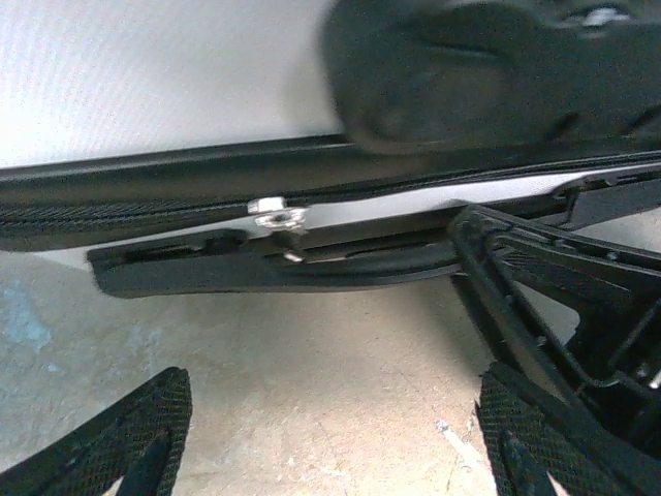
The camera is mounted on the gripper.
Depth to point (189, 286), please. [inches] No need to be exact. Format: JSON -> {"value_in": 5}
Estimate depth: point (600, 179). [inches] No need to be exact. Format: JSON -> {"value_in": 6}
Range to point (637, 237), in inches? No need to be exact. Format: JSON -> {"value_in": 9}
How far does point (131, 176) lie from the point of view of this shot, in inches? No need to be exact. Format: JSON -> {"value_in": 4}
